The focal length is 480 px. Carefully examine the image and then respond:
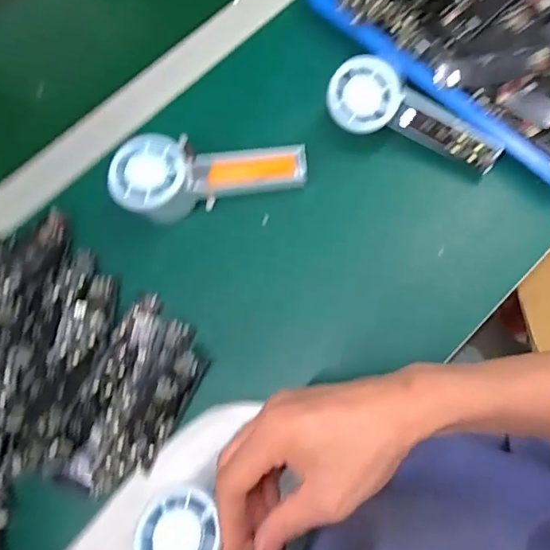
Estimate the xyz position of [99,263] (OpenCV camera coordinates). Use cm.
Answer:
(-14.6, -1.6, 46.3)

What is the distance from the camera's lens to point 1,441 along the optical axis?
0.43 m

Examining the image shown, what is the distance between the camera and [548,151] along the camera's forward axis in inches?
14.37

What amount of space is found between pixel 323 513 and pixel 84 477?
0.22m

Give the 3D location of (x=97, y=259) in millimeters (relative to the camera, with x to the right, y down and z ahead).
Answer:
(-147, -19, 463)

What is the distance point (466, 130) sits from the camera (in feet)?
1.22

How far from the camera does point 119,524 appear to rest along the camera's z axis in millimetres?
429

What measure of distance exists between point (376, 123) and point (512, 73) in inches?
4.97

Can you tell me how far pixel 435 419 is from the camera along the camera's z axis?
29.4cm

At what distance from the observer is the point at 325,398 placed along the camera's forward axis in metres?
0.30

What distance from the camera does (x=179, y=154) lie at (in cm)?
39.6

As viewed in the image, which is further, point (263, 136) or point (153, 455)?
point (263, 136)

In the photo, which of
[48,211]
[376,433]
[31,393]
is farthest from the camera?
[48,211]

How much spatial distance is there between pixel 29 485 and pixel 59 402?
66mm

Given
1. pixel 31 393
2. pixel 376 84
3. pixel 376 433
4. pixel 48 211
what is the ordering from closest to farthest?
1. pixel 376 433
2. pixel 376 84
3. pixel 31 393
4. pixel 48 211

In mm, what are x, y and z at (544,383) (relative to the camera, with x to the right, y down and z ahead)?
(174, 69, 293)

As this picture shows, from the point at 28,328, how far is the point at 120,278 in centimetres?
7.3

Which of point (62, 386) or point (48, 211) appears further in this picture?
point (48, 211)

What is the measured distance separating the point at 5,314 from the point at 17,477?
12.3cm

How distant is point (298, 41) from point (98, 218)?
25.6 cm

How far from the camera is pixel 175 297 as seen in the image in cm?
44.4

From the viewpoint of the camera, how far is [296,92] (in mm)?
507

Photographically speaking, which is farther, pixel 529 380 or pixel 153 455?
pixel 153 455
